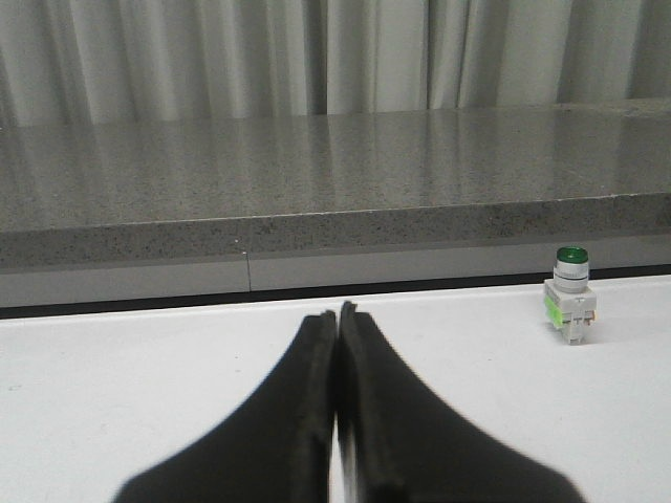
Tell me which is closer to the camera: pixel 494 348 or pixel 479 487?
pixel 479 487

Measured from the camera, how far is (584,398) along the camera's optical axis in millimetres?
384

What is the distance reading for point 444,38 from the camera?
1039 millimetres

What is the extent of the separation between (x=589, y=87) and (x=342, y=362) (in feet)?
4.08

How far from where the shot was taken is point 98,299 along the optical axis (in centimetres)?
53.8

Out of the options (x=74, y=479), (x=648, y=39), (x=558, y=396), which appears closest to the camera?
(x=74, y=479)

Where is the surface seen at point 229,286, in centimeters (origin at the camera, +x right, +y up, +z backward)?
(-11.4, -6.2, -54.6)

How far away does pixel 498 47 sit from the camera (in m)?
1.11

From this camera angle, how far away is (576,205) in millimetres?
512

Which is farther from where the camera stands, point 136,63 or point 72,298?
point 136,63

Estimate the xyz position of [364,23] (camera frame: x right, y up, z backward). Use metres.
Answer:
(0.056, 0.414, -1.045)

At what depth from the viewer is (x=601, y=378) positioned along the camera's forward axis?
40.4 centimetres

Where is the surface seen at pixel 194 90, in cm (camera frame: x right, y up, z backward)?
(-29.7, 28.8, -108.1)

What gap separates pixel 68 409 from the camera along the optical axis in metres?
0.40

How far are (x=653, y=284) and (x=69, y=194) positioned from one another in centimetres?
65.1

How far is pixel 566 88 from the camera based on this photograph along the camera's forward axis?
3.792 feet

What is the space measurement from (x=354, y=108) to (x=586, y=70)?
52.8 cm

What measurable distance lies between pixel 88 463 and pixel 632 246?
538 millimetres

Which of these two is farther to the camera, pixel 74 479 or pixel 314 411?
pixel 74 479

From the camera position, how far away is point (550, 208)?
1.679 feet

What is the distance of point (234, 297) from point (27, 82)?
31.39 inches

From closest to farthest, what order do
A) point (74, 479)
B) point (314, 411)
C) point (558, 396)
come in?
point (314, 411), point (74, 479), point (558, 396)
